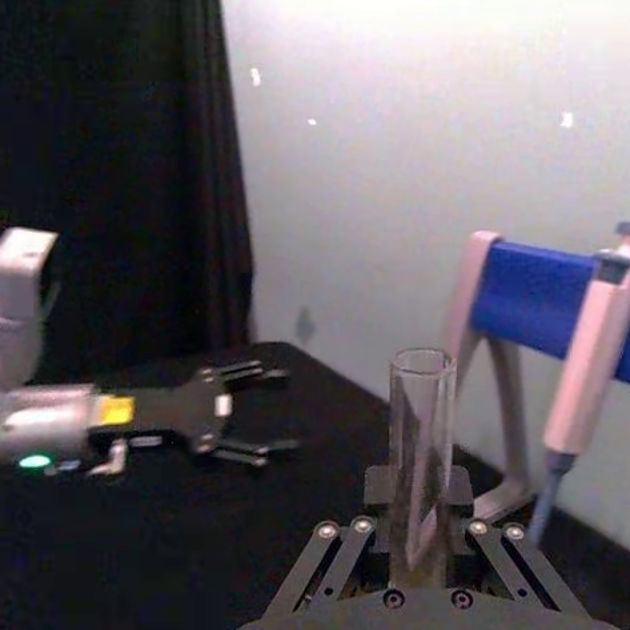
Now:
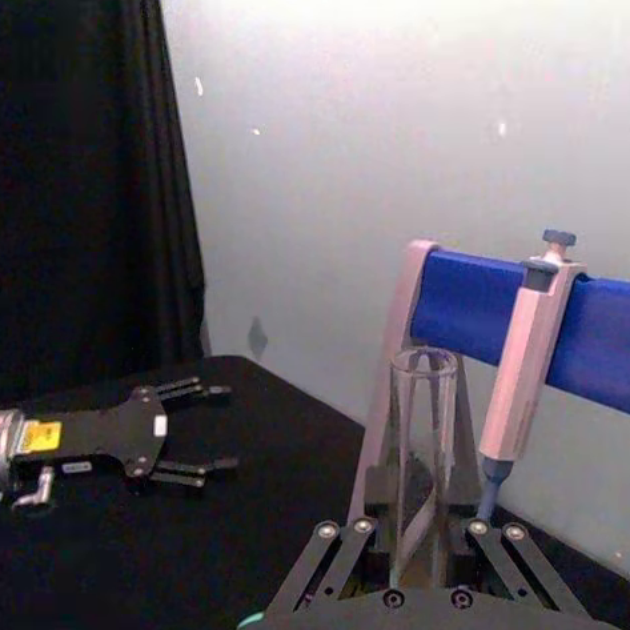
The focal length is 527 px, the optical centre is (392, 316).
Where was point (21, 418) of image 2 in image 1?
[98, 392]
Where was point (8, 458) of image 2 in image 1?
[87, 429]
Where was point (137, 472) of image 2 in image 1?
[202, 448]
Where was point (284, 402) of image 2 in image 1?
[332, 390]
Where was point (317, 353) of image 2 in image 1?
[366, 342]
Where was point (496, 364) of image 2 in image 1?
[561, 357]
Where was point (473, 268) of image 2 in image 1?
[538, 260]
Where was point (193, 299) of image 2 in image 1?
[243, 286]
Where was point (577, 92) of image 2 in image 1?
out of view
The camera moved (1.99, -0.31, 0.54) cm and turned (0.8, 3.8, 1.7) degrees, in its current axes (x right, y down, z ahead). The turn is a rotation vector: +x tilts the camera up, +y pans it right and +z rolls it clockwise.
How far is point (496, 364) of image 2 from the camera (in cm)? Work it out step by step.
In image 1: (561, 357)
Lens distortion: small
Corrected for the turn = (561, 357) rotated by (-0.8, -3.8, -1.7) degrees = (525, 359)
Shift in x = 525 - 496 = 29 px
Pixels from centre = 525 - 392 = 133 px
Depth = (focal length * move right - pixels from centre * move ahead) / shift = (527 * 1.99 - 133 * 0.54) / 29 = (1048.73 - 71.82) / 29 = 976.91 / 29 = 33.7 cm
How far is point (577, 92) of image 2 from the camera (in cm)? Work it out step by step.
In image 1: out of view, so can't triangulate
Depth by eye ≈ 39.5 cm
